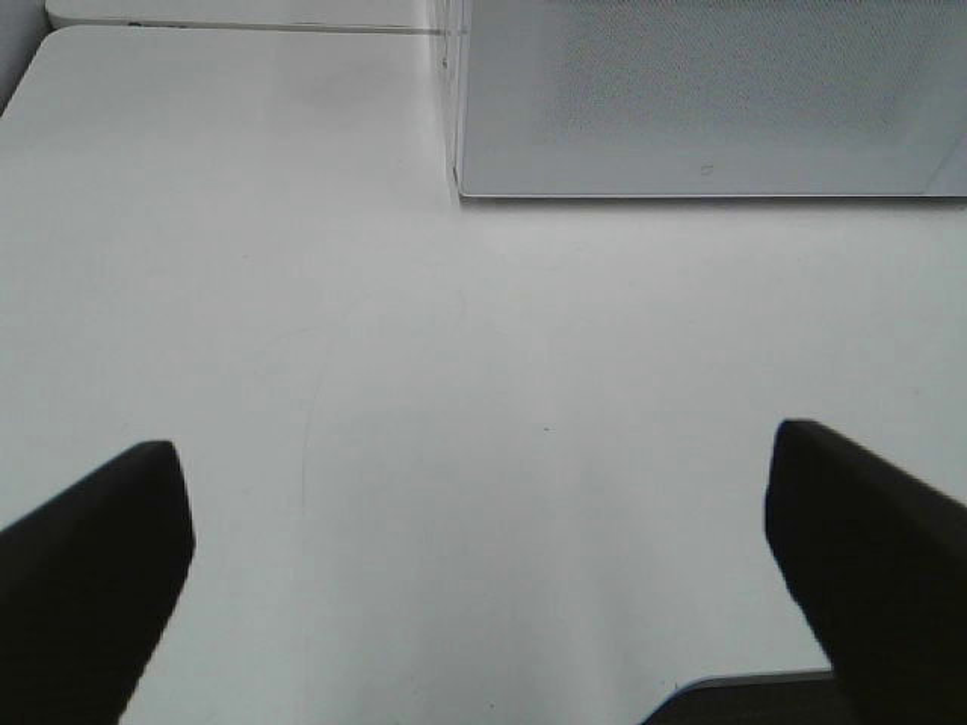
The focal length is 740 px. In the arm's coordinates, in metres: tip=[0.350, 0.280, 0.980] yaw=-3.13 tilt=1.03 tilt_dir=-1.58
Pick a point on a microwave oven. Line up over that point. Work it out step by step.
Microwave oven: pixel (579, 97)
Spot straight below the gripper: below the picture
Gap right in the picture ≈ 0.072 m
Gap up in the picture ≈ 0.360 m
Picture right, in the arm's axes = (cos(yaw), sin(yaw)) = (cos(-3.13), sin(-3.13)) = (-1.000, -0.012)
Picture up, in the arm's axes = (-sin(yaw), cos(yaw)) = (0.012, -1.000)
Move = gap right · picture right + gap up · picture up = 0.072 · (-1.000, -0.012) + 0.360 · (0.012, -1.000) = (-0.068, -0.361) m
Goal = tip + move = (0.350, 0.280) + (-0.068, -0.361) = (0.282, -0.081) m
Length of the move = √((-0.068)² + (-0.361)²) = 0.367 m
Lined up before moving (within 0.02 m)? 0.367 ≥ 0.02, so no
